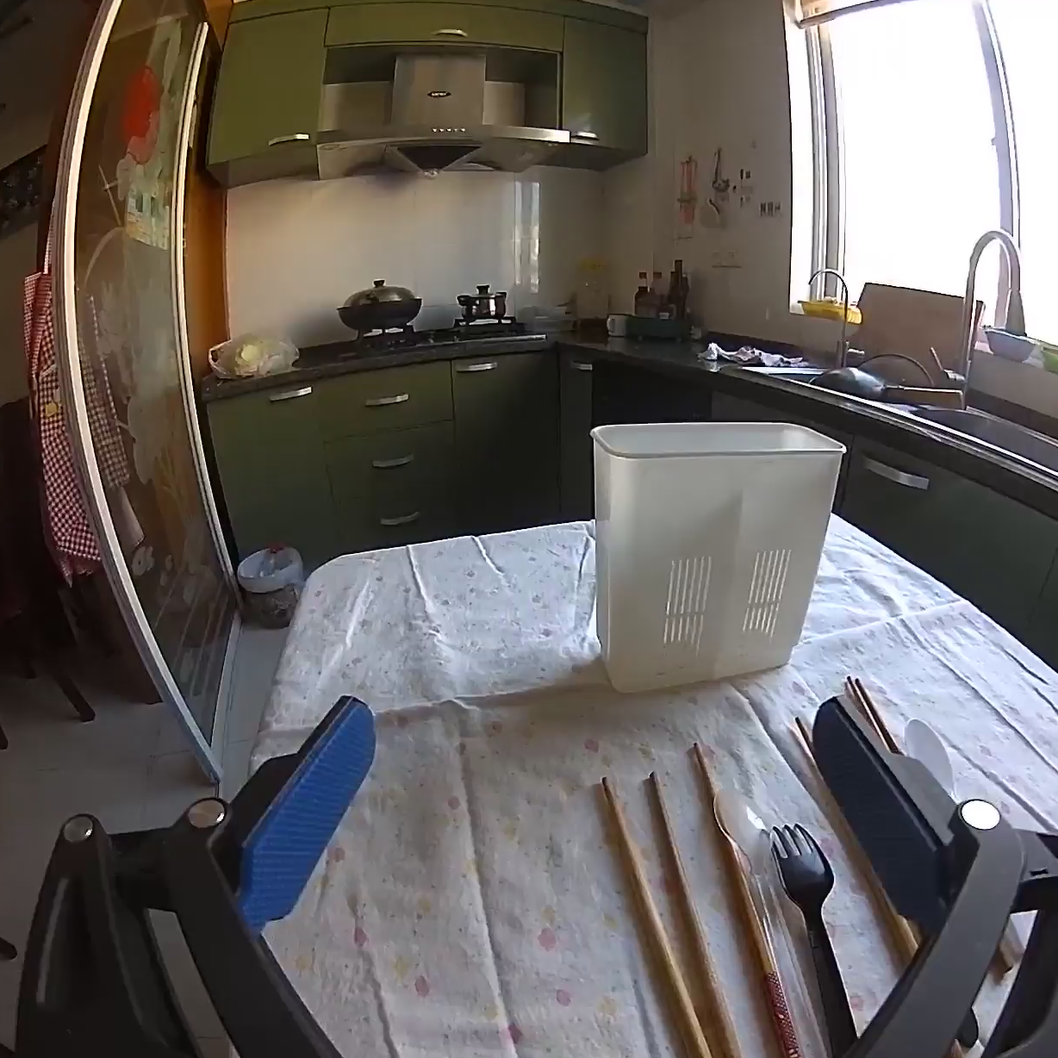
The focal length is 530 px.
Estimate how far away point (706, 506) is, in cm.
27.6
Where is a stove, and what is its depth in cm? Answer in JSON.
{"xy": [425, 339], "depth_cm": 178.0}
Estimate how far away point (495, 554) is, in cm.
50.3
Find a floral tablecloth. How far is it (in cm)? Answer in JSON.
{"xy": [468, 895], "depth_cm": 20.2}
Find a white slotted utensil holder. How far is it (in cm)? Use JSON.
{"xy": [713, 550], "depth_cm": 29.1}
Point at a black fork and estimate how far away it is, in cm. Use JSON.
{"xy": [803, 869], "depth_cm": 21.0}
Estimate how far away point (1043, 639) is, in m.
0.540
